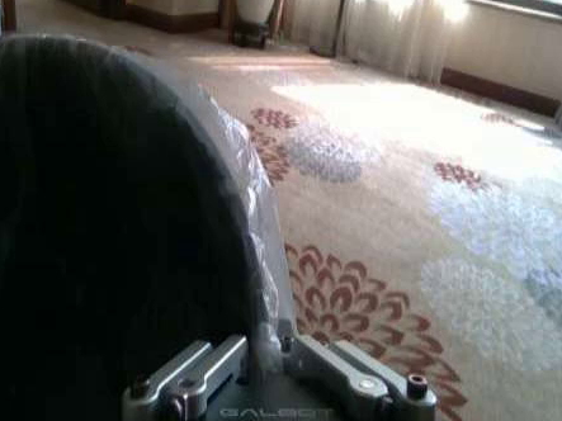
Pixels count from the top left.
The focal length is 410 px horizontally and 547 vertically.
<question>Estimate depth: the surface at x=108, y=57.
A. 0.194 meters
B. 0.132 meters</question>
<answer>A</answer>
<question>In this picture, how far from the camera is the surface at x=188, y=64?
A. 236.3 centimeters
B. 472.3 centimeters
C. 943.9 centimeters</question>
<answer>A</answer>
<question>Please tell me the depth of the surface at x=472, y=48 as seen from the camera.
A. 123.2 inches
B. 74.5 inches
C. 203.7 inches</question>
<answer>A</answer>
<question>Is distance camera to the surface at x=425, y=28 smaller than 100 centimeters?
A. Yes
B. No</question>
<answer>B</answer>
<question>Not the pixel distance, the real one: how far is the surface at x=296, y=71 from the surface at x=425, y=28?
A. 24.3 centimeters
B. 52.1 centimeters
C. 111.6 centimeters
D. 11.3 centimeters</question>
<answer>C</answer>
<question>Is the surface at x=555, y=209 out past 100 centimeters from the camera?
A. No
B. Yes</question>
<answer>B</answer>
